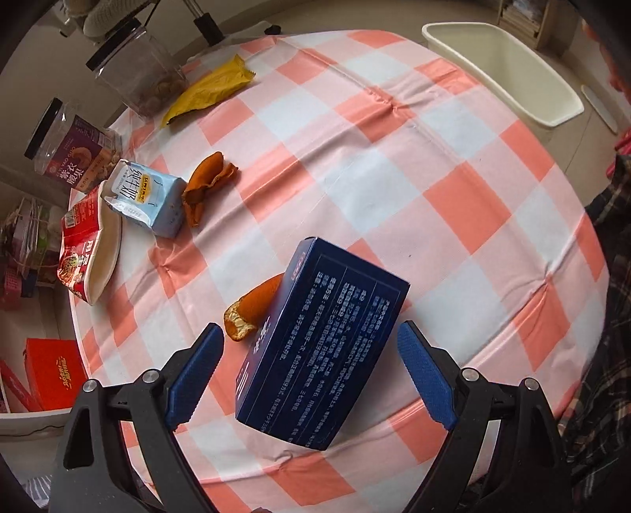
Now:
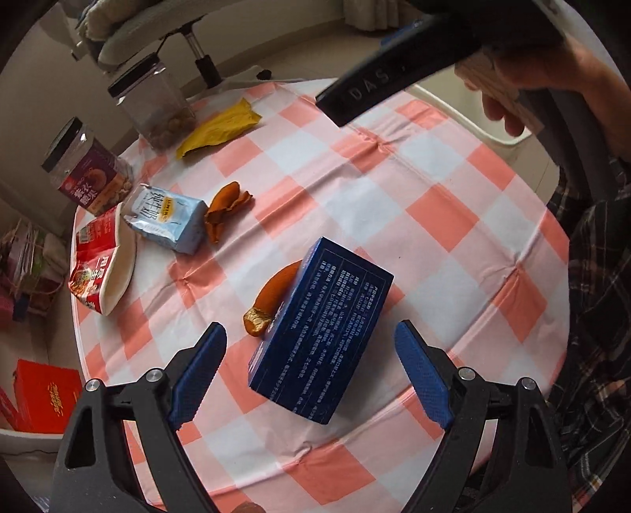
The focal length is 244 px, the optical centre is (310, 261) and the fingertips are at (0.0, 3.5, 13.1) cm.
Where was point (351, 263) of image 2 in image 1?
[356, 273]
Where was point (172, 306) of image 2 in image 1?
[155, 295]
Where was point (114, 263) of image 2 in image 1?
[98, 248]
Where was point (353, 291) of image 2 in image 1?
[358, 309]
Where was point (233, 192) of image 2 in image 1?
[214, 165]
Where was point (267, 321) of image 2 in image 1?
[252, 328]
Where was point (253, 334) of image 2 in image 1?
[235, 339]
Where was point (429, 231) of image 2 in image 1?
[450, 225]
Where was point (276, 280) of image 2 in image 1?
[261, 290]
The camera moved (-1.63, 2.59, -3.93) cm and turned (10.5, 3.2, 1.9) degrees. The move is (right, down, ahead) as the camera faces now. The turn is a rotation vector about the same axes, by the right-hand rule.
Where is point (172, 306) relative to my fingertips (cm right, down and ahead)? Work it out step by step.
In image 1: (155, 295)
Lens distortion: large, but it mostly cancels out here
With the camera's turn undone = (155, 295) rotated by (-10.5, -3.2, -1.9) degrees = (129, 351)
Shift in y = 351 − 306 = 45 px
Pixels from centre = 351 − 261 = 90 px
Depth = (focal length × move down − pixels from centre × move ahead) ÷ shift = (244 × 2.59 − 90 × (-3.93)) ÷ 45 = (631.96 − (-353.7)) ÷ 45 = 985.66 ÷ 45 = 21.9 cm
Right of the camera ≈ -14.2 cm
Down from the camera ≈ 4.7 cm
Offset = (right, down, depth) − fingertips = (-14.2, 4.7, 21.9) − (0.0, 3.5, 13.1) = (-14.2, 1.2, 8.8) cm
Between the fingers? no
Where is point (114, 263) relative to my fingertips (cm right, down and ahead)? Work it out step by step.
In image 1: (98, 248)
Lens distortion: too large to triangulate
Depth ≈ 21.8 cm
Right of the camera ≈ -23.0 cm
Down from the camera ≈ 0.2 cm
Offset = (right, down, depth) − fingertips = (-23.0, 0.2, 21.8) − (0.0, 3.5, 13.1) = (-23.0, -3.3, 8.7) cm
Between the fingers? no
